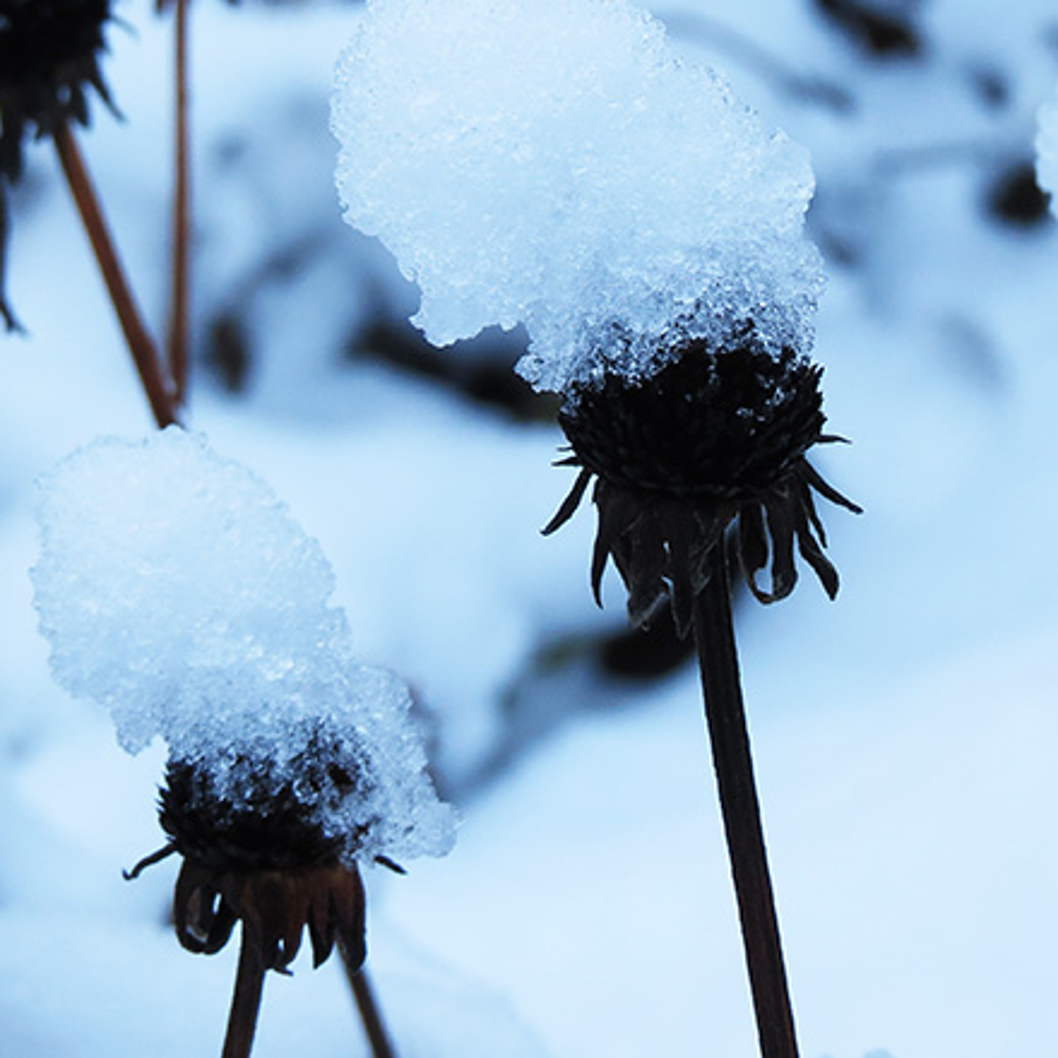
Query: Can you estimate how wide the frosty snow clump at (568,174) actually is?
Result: I'd say 3.3 centimeters.
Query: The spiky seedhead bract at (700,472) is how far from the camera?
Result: It's 24.5 centimeters away.
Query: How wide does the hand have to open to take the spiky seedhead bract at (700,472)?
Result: Maybe 2.6 centimeters.
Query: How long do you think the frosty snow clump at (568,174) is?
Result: Approximately 4.8 centimeters.
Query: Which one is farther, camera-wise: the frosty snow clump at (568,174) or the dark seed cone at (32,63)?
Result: The dark seed cone, it's more distant.
